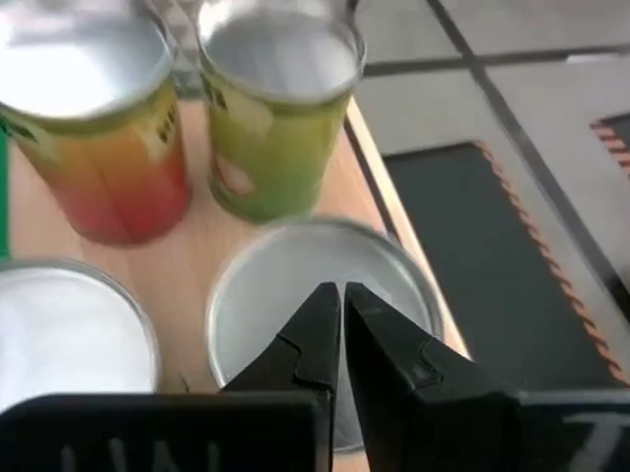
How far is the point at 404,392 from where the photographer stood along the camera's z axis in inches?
2.52

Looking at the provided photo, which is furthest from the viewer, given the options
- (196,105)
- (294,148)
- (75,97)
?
(196,105)

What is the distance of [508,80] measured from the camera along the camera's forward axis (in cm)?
165.1

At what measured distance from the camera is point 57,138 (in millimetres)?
144

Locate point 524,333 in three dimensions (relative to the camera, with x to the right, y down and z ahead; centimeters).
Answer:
(55.6, 26.0, 114.3)

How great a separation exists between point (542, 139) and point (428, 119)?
0.43 m

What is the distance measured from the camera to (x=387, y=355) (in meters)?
0.07

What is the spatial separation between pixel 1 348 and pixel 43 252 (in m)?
0.12

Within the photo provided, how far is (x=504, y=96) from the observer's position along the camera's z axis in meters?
1.60

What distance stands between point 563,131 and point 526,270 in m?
0.66

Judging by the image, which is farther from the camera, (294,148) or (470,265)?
(470,265)

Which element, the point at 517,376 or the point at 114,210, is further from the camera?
the point at 517,376

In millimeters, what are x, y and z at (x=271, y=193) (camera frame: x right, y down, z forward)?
(-21, -21, 208)

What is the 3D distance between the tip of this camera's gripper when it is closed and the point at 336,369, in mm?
43

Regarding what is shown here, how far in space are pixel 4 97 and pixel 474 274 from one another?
1206 millimetres

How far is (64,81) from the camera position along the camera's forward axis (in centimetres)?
14.1

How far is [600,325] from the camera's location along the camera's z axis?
121.4cm

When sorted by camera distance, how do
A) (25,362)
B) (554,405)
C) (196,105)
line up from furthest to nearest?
(196,105) → (25,362) → (554,405)

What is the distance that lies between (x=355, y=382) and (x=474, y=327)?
1.12 meters

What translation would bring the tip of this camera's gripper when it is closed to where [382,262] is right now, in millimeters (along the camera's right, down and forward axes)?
(11, -11, 20)

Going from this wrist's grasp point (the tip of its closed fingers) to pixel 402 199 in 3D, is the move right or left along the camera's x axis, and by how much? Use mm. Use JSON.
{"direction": "right", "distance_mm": 248}

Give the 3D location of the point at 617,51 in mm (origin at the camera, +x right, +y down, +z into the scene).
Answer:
(1322, -805, 1876)

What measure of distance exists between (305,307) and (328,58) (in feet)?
0.38

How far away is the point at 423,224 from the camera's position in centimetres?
124.3

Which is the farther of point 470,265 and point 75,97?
point 470,265

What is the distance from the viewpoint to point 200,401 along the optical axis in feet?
0.12

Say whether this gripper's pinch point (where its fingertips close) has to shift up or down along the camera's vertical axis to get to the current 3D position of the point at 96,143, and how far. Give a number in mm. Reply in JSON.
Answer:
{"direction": "up", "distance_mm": 51}
